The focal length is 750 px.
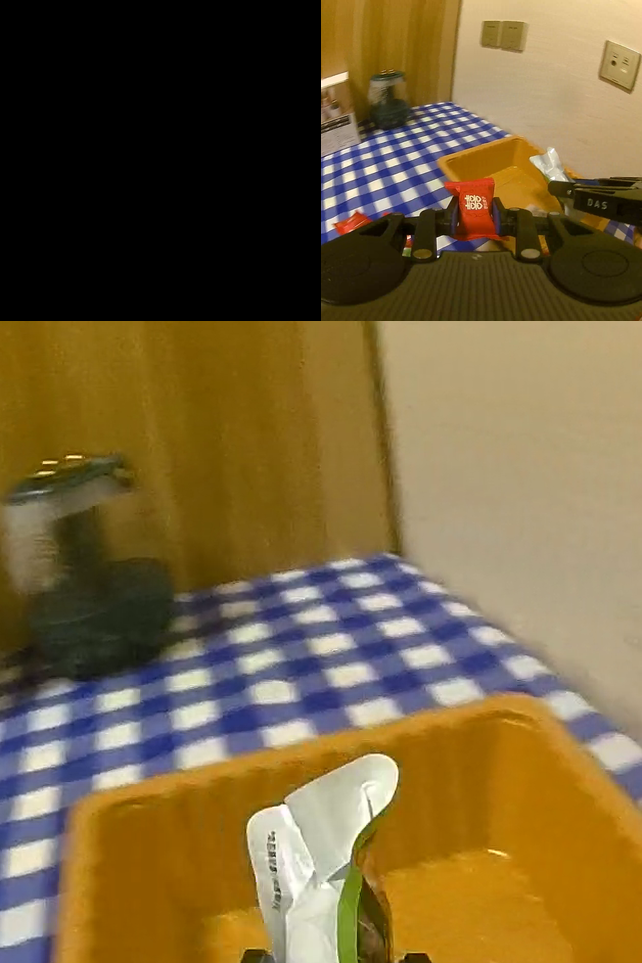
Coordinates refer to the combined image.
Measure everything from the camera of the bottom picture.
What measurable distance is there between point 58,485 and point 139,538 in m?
0.078

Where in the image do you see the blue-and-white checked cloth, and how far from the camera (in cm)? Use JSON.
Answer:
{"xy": [236, 685], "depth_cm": 53.9}

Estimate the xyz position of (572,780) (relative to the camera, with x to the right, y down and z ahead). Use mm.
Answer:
(98, 52, 284)

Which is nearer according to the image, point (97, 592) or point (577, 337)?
point (577, 337)

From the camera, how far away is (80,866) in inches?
10.92

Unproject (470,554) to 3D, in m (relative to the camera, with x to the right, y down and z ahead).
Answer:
(0.116, -0.071, 0.591)

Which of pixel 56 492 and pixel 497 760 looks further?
pixel 56 492

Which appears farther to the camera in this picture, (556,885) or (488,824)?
(488,824)

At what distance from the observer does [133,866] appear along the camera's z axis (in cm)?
30.9

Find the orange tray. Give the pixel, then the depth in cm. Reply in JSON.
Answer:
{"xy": [542, 735], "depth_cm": 31.2}

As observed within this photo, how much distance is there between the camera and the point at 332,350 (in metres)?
0.660

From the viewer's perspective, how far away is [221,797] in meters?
0.321

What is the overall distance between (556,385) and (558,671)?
0.618ft

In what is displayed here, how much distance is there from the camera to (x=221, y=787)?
1.050 ft

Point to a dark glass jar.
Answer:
(91, 570)

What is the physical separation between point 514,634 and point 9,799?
36.6 centimetres

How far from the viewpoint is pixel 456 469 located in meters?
0.577

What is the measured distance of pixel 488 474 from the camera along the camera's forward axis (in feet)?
1.739

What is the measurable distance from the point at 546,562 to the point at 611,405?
0.439ft

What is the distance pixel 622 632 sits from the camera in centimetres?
40.5
